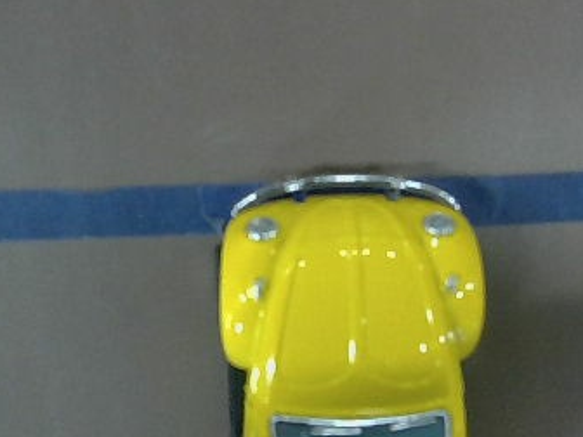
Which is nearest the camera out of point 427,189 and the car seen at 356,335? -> That would be the car seen at 356,335.
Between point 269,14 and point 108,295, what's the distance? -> Around 0.066 m.
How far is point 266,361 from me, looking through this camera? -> I'd say 0.141 m.
